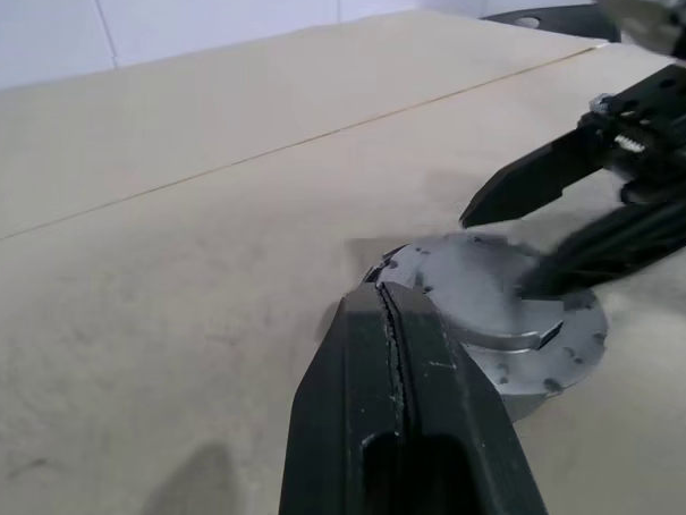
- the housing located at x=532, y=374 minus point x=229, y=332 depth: -2.6 in
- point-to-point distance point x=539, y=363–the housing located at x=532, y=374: 0.2 in
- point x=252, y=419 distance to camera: 7.4 in
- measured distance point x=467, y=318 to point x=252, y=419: 3.8 in
